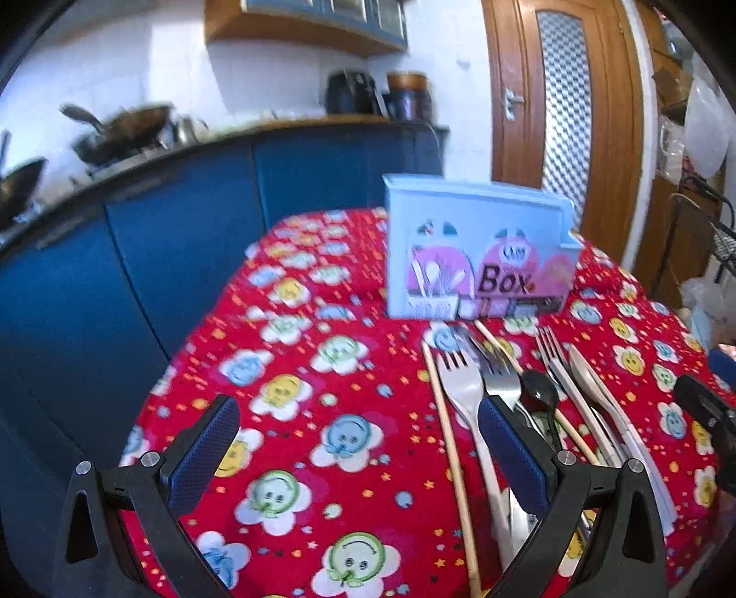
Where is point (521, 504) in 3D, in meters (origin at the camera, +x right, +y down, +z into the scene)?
(0.050, 0.059, 0.064)

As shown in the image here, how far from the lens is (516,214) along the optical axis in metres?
0.184

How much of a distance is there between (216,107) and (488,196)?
120.8cm

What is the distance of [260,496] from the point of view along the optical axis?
0.404ft

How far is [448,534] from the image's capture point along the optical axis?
0.103 meters

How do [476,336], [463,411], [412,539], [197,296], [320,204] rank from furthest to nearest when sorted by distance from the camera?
[320,204]
[197,296]
[476,336]
[463,411]
[412,539]

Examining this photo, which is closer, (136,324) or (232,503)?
(232,503)

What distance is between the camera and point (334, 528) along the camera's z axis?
0.361 feet

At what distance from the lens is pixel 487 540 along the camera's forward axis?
0.313ft

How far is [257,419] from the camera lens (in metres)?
0.165

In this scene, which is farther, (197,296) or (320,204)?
(320,204)

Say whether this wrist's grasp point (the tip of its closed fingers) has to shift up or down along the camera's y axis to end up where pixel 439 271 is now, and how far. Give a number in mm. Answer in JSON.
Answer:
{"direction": "up", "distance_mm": 69}

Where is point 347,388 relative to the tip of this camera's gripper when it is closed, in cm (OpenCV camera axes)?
(-0.9, 1.4, 5.5)

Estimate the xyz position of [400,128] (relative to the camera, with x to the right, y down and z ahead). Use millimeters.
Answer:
(167, -805, 1025)

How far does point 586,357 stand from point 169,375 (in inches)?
13.57

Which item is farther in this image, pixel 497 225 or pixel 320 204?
pixel 320 204

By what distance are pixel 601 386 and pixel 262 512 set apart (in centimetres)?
23.7

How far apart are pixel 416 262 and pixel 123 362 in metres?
0.669

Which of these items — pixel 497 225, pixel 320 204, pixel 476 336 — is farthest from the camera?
pixel 320 204

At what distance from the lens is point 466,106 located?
1.182 metres

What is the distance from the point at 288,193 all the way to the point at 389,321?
25.55 inches

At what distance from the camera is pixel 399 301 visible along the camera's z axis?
0.785 feet

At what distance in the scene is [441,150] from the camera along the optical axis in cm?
141.3

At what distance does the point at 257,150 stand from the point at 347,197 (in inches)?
15.87

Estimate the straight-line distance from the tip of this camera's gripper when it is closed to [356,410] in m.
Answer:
0.047

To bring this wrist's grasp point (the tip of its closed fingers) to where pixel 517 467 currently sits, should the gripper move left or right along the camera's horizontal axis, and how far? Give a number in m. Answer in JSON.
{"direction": "right", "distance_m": 0.051}

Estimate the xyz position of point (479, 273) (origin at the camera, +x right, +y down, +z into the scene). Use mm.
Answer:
(93, -33, 209)
